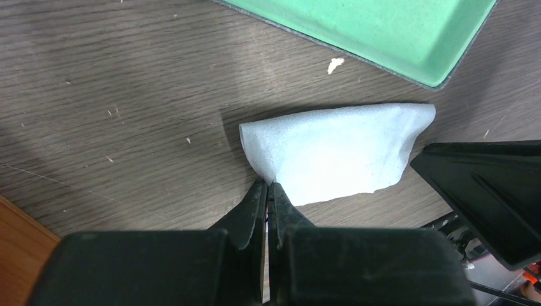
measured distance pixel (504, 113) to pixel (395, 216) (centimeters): 12.7
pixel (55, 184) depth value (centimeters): 11.7
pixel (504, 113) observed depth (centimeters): 23.3
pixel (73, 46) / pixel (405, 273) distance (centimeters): 11.9
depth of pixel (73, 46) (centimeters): 9.6
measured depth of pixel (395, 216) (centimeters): 24.9
